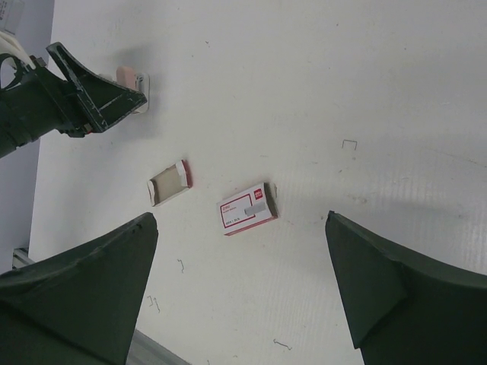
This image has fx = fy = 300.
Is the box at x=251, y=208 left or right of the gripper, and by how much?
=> Right by 0.3 in.
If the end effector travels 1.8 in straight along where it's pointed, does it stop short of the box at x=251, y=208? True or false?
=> True.
